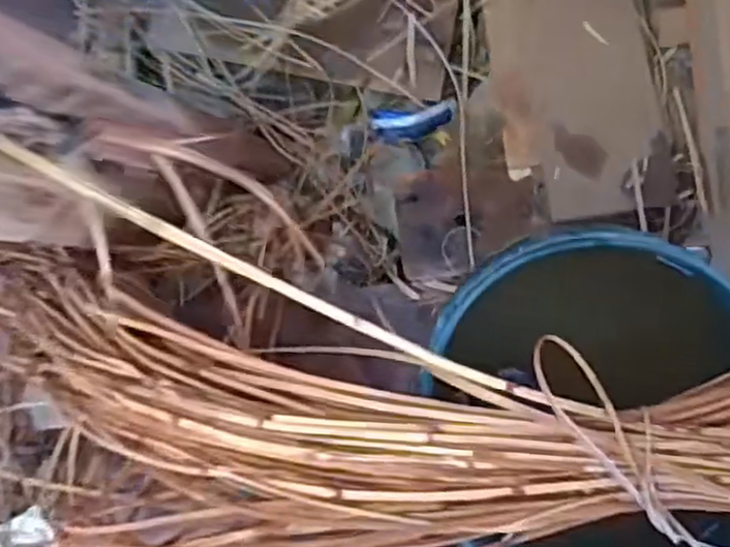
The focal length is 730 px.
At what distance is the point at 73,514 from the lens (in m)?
0.974

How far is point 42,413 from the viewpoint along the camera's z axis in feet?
3.902

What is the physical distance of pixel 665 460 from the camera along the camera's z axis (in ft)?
1.674

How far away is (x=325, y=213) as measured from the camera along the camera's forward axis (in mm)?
1060

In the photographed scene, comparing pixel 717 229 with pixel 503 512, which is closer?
pixel 503 512

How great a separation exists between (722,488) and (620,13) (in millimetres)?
595

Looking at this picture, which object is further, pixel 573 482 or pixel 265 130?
pixel 265 130

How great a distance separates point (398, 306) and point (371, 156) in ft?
0.742

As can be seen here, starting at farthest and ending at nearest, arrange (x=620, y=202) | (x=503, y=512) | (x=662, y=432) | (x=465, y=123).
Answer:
1. (x=465, y=123)
2. (x=620, y=202)
3. (x=503, y=512)
4. (x=662, y=432)

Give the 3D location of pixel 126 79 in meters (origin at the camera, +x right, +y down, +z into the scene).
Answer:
(-0.230, -0.196, 0.746)

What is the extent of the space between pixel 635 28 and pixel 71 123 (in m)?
0.641

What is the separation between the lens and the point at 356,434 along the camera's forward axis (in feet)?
2.012

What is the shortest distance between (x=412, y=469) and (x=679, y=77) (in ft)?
1.975

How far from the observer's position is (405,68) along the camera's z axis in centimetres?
97.2

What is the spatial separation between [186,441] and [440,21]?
59.2cm

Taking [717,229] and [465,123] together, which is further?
[465,123]

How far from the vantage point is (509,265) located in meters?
0.601

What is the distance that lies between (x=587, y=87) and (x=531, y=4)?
131 millimetres

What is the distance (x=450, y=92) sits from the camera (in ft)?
3.182

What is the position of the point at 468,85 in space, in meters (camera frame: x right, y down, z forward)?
(0.148, -0.267, 0.999)

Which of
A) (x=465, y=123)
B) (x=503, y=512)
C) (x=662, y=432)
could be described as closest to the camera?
(x=662, y=432)

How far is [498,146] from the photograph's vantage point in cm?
90.5

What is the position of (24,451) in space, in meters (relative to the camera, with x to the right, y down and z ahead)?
(-0.477, 0.241, 1.207)
